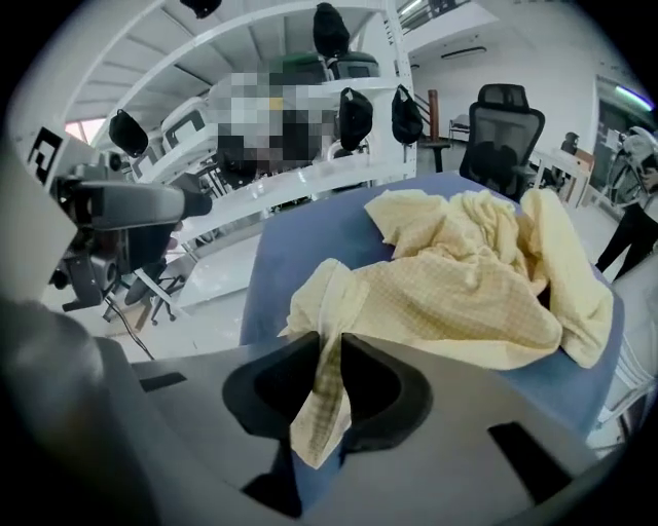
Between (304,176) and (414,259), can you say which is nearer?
(414,259)

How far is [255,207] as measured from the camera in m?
0.69

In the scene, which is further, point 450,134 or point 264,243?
point 450,134

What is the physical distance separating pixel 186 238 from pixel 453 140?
4928mm

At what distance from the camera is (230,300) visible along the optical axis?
1.07 meters

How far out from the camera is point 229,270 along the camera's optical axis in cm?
117.8

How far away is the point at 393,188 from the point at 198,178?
8.745 feet

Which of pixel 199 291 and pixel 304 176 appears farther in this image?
pixel 199 291

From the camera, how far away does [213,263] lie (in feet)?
4.34

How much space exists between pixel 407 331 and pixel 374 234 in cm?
17.2

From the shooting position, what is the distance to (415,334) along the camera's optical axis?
0.14m

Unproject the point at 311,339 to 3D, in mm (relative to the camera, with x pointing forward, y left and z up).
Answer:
(94, 13, -53)

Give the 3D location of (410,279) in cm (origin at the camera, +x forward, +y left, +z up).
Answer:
(15.4, -8.4, -2.3)

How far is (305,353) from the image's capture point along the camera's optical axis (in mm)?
87

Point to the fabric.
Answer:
(326,380)

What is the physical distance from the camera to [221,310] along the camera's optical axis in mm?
1031

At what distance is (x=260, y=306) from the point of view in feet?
0.67

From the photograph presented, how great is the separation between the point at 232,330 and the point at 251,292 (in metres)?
0.97
